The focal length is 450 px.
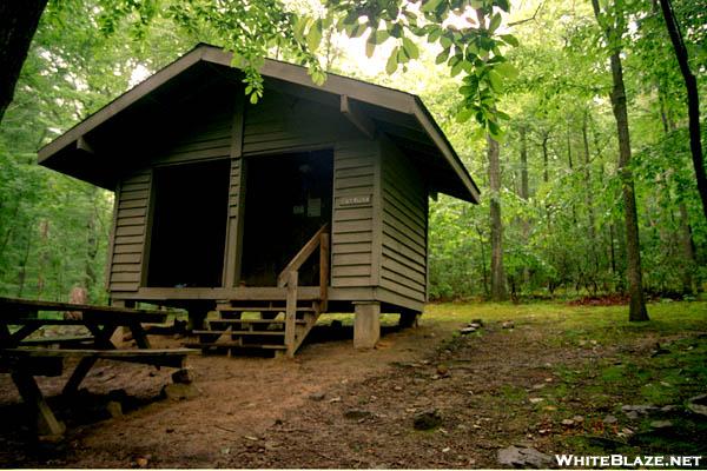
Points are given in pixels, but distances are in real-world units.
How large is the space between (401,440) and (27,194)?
15.8 metres

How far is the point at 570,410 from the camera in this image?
4.15 metres

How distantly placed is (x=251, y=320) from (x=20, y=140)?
16.6m

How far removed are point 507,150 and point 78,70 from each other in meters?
18.8

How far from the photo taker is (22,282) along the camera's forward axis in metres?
21.5

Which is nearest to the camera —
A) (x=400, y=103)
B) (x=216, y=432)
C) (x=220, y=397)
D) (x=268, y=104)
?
(x=216, y=432)

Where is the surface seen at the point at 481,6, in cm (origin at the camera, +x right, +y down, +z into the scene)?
(75, -135, 265)

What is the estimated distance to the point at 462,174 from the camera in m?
9.42

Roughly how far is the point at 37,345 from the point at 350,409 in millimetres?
3986

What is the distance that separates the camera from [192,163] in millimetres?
9242

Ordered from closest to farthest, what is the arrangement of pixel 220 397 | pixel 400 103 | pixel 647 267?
pixel 220 397 < pixel 400 103 < pixel 647 267

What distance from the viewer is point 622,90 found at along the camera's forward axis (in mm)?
8734

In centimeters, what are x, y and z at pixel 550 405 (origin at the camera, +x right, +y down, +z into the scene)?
(189, 163, 432)

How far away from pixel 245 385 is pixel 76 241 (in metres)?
19.9

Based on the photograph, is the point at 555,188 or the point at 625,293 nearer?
the point at 555,188

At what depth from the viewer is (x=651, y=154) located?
23.7 ft

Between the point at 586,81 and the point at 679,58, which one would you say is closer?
the point at 679,58

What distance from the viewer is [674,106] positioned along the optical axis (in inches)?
271

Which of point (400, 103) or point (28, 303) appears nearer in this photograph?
point (28, 303)

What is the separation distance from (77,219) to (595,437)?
2210 centimetres

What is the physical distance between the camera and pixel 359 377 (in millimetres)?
5816

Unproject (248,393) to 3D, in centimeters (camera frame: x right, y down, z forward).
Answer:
(-121, 181, 516)

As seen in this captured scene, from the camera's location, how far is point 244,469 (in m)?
3.30
